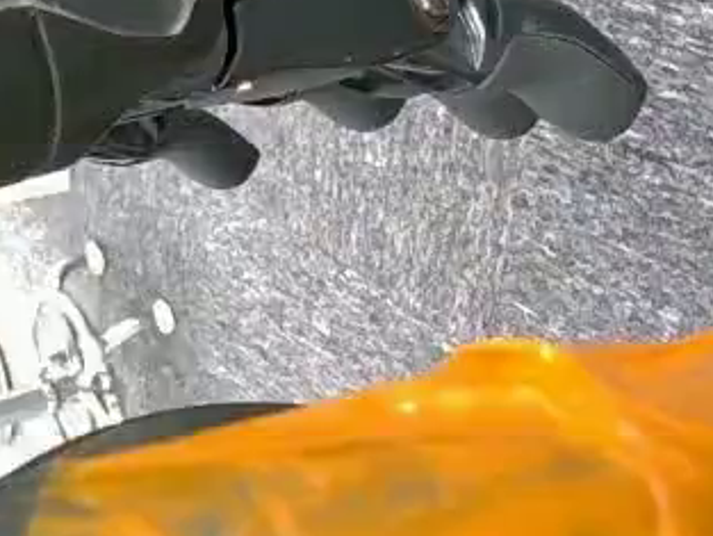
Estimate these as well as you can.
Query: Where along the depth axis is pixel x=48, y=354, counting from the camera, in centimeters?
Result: 169.6 centimeters
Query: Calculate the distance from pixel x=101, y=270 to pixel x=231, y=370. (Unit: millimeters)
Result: 336 millimeters
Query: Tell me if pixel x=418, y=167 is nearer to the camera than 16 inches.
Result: nope
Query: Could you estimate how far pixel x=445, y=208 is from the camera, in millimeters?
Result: 860 millimeters
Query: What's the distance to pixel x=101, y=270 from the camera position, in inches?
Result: 56.8 inches
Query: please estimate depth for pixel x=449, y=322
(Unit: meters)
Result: 0.888 meters
